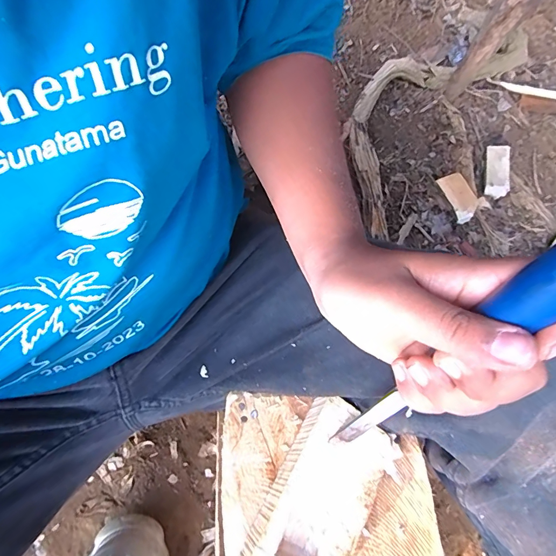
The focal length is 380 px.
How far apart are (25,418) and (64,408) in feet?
0.086

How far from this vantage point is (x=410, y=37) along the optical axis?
30.61 inches

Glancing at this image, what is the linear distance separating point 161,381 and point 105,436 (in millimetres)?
71

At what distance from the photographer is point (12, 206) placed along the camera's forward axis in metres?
0.172

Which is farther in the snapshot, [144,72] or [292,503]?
[292,503]

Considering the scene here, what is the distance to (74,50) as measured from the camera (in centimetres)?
15.1

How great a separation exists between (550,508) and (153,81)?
16.00 inches

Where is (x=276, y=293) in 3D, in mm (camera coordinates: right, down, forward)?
(-2, 13, 325)

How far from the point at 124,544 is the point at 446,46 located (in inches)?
38.33

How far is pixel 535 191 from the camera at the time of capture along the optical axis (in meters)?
0.725

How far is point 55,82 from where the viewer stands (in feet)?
0.515

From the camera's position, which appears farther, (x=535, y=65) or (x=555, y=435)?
(x=535, y=65)

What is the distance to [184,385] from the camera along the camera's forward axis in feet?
1.076

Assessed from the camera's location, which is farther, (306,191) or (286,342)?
(286,342)

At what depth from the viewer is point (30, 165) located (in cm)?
16.7

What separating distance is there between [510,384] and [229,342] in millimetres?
208

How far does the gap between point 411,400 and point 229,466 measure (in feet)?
0.566

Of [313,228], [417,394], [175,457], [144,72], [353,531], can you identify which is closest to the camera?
[144,72]

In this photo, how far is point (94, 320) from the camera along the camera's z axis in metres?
0.231

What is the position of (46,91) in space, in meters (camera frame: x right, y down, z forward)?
(-0.096, -0.077, 0.158)

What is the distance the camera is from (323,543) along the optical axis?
10.62 inches

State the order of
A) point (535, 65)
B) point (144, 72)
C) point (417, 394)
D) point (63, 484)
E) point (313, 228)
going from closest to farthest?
point (144, 72)
point (417, 394)
point (313, 228)
point (63, 484)
point (535, 65)

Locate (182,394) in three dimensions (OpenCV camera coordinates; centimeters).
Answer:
(-8.2, 10.0, 33.0)
